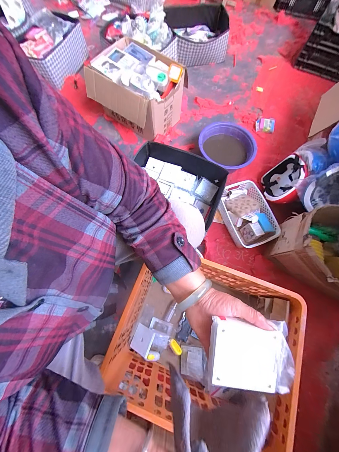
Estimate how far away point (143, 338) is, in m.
0.662
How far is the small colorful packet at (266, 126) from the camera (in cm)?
109.7
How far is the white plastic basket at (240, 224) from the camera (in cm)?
84.0
